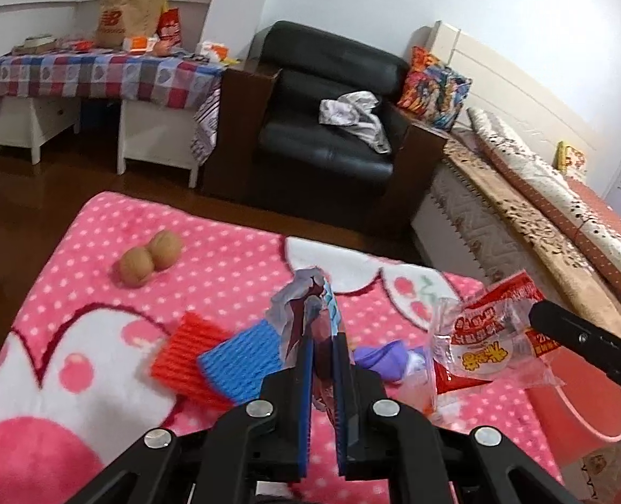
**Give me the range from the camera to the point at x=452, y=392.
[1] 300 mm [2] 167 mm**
[2]

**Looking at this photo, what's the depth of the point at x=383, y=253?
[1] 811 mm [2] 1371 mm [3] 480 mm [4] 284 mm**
[2]

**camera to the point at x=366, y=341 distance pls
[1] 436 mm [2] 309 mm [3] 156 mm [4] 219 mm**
[2]

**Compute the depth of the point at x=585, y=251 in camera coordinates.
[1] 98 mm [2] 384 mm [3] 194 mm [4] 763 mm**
[4]

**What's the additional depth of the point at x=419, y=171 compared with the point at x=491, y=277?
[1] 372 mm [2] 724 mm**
[1]

